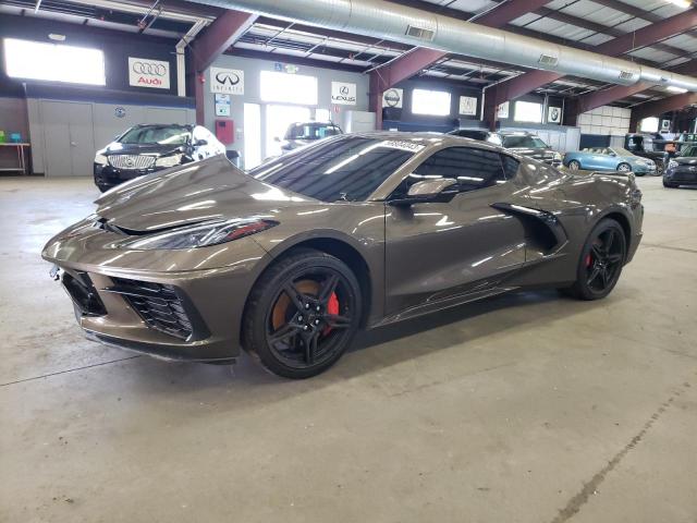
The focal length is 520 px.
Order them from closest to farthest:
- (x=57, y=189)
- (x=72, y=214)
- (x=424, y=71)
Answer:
(x=72, y=214) < (x=57, y=189) < (x=424, y=71)

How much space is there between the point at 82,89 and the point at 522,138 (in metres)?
12.7

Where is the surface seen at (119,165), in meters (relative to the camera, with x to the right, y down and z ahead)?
(-3.42, -1.44, 7.70)

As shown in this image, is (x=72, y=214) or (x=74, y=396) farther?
(x=72, y=214)

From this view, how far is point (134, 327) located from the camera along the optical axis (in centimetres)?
212

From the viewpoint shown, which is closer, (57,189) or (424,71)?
(57,189)

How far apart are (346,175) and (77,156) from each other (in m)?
14.8

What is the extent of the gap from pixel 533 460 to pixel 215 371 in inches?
57.8

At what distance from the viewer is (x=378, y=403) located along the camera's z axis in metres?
2.23

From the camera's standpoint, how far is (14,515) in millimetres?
1507

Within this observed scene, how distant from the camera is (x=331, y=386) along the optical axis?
93.5 inches

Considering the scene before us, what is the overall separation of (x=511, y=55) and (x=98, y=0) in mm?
10574

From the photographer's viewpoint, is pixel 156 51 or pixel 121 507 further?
pixel 156 51

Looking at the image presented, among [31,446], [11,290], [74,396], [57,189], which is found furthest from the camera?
[57,189]

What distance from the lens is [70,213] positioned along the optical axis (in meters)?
7.32

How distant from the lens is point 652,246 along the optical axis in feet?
19.6

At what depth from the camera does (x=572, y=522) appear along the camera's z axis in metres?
1.54

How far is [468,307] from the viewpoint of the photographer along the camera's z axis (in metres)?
3.55

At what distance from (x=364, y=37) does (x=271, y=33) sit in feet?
9.73

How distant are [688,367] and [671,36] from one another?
19.8m

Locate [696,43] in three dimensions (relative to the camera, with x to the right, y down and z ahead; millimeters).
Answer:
(14001, -8786, 20766)

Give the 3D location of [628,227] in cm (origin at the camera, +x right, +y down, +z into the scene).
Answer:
(208, -25, 382)

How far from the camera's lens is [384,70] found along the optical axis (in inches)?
770
